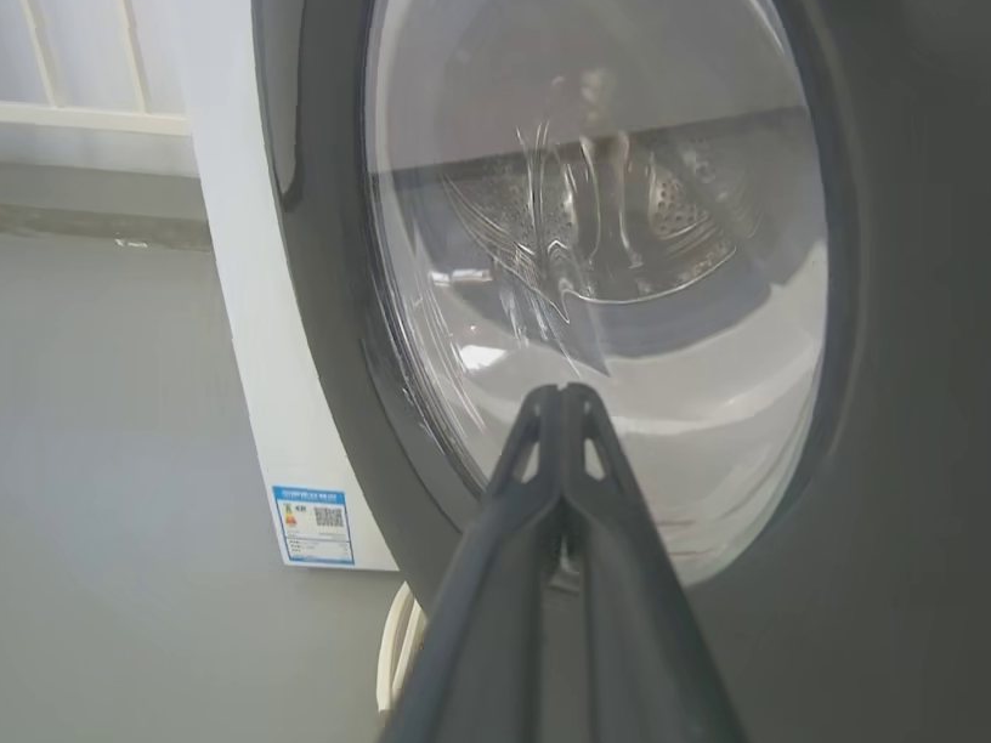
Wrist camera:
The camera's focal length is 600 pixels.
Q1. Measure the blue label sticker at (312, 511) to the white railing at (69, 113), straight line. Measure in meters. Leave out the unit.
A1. 1.146

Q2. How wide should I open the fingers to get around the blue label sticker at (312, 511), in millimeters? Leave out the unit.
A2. 66

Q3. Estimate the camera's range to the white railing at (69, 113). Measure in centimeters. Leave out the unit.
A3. 117.4

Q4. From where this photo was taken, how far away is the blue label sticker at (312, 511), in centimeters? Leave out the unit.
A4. 56.0

